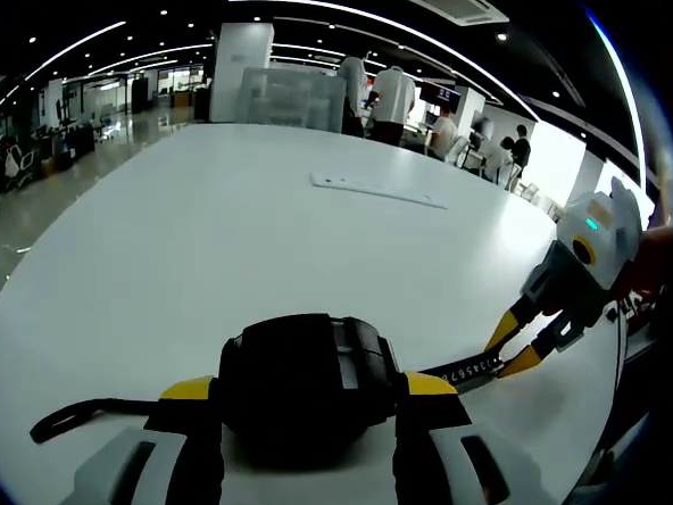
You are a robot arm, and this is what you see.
Question: Camera distance of the spot at x=150, y=209 (cm)?
Answer: The camera is separated from the spot at x=150, y=209 by 24.0 centimetres.

Question: Camera distance of the spot at x=426, y=117 (cm)?
Answer: The camera is separated from the spot at x=426, y=117 by 315.1 centimetres.

Question: Camera distance of the spot at x=222, y=298 (cm)?
Answer: The camera is separated from the spot at x=222, y=298 by 17.6 centimetres.

Question: Camera distance of the spot at x=464, y=264 (cm)?
Answer: The camera is separated from the spot at x=464, y=264 by 30.8 centimetres.

Question: Camera distance of the spot at x=179, y=138 (cm)?
Answer: The camera is separated from the spot at x=179, y=138 by 49.9 centimetres.

Question: Camera distance of the spot at x=301, y=216 (cm)?
Answer: The camera is separated from the spot at x=301, y=216 by 29.8 centimetres.

Question: How far away does the spot at x=313, y=207 sit from the point where this was shot (cm)?
Answer: The estimated depth of the spot at x=313, y=207 from the camera is 32.3 centimetres.

